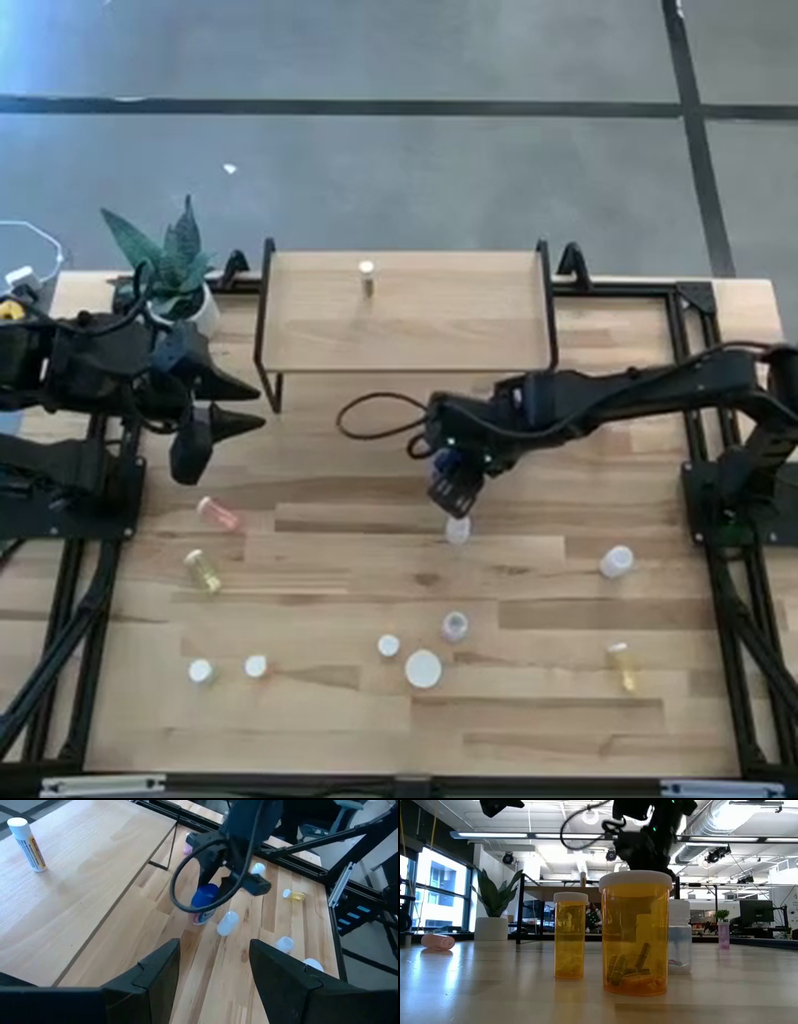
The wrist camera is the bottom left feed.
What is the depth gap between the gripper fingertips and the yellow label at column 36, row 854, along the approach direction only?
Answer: about 17.7 centimeters
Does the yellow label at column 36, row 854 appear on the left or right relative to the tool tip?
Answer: left
